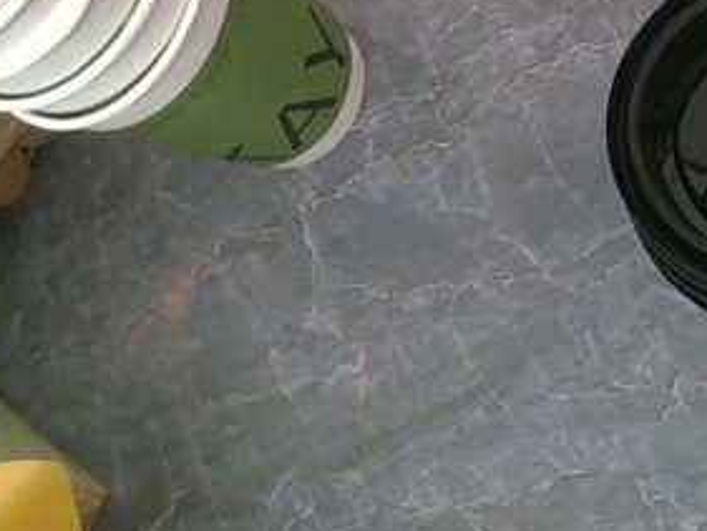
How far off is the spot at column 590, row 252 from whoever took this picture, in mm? 309 mm
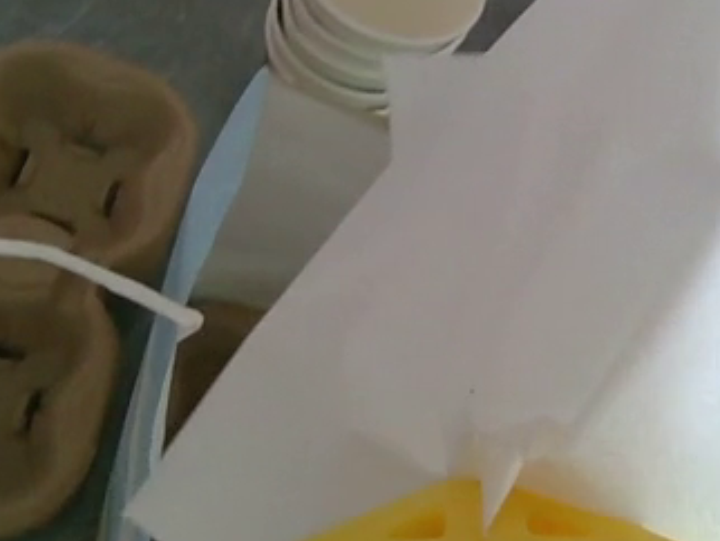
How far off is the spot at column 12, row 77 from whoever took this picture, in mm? 422 mm
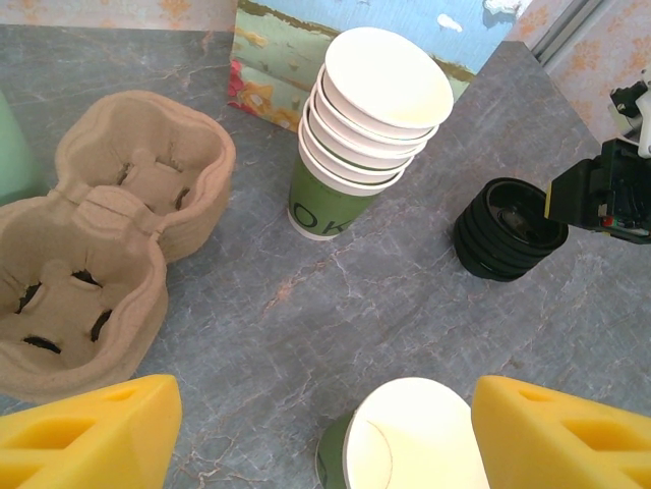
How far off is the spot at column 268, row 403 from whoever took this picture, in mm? 309 mm
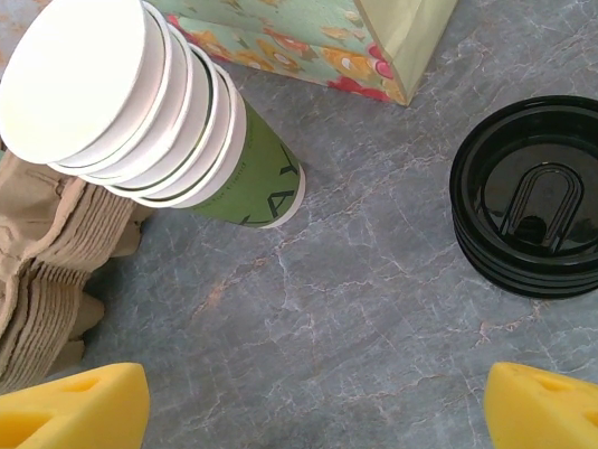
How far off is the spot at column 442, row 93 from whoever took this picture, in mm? 292 mm
